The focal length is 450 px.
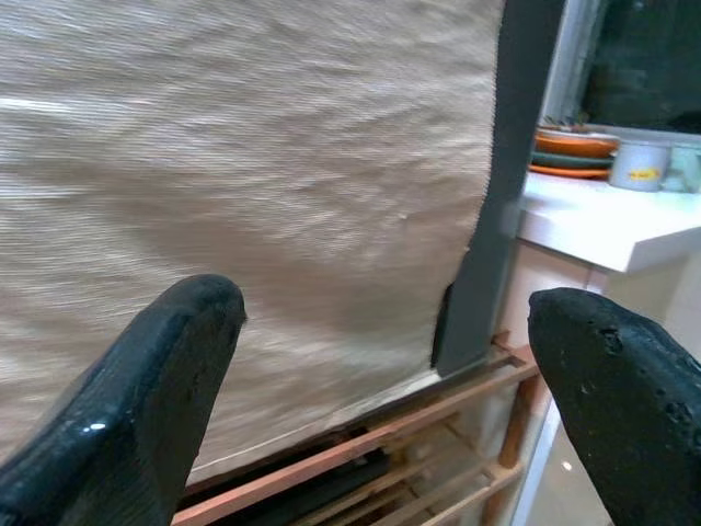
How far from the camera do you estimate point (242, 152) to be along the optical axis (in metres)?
0.23

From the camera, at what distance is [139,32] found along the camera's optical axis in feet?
0.62

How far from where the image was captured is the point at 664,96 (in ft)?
3.03

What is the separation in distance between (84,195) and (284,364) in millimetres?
158

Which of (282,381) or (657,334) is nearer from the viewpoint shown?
(657,334)

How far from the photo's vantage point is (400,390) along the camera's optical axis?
0.39 m

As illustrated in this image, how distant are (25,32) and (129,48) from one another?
0.117 ft

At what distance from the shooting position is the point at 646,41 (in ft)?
3.05

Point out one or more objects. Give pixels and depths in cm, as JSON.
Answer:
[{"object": "cloth", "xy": [253, 164], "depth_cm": 23.4}]

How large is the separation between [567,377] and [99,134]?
20.2 cm

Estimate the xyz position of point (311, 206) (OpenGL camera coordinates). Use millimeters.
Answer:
(-23, 29, -263)

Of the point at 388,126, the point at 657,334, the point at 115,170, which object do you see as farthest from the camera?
the point at 388,126

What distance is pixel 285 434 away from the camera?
0.32 m

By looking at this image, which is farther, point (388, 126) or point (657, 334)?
point (388, 126)

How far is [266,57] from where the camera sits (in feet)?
0.72

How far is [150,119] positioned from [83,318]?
103 mm

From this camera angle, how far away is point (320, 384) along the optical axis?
0.32m

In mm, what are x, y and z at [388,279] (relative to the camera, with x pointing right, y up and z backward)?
(27, -18, -324)
